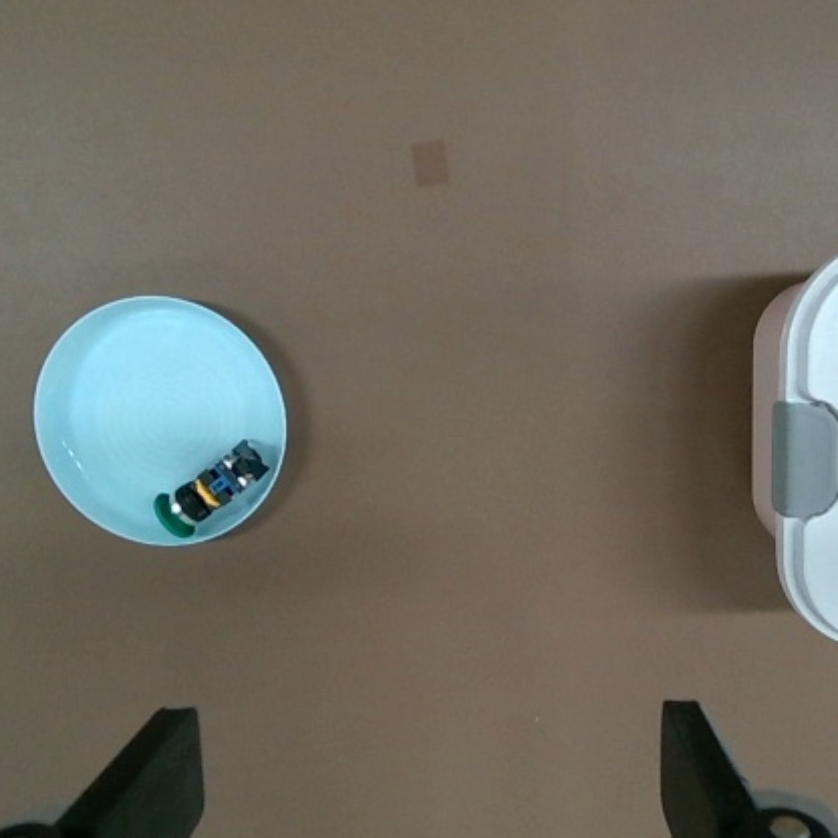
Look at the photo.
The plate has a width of 187 mm.
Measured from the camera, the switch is 554 mm away.
